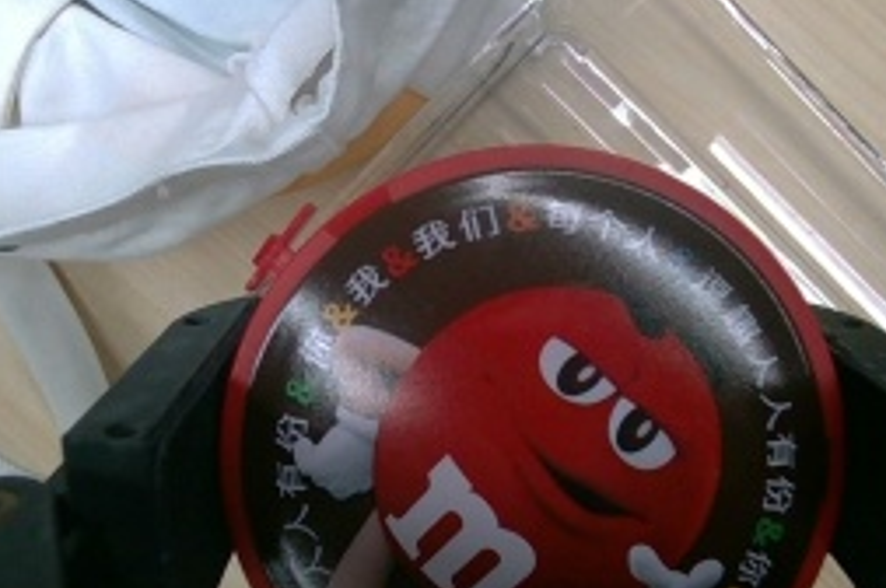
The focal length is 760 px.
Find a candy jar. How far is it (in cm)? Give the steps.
Position in the image: (530, 435)
Edge pixels: (225, 428), (838, 428)
Size in the image = 838 - 225 = 613 px
Physical size: about 5.7 cm
Distance from the camera = focal length * physical size / size in the image = 760 * 5.7 / 613 = 7.1 cm
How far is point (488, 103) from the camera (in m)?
0.25
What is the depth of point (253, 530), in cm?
7.1
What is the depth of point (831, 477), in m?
0.07
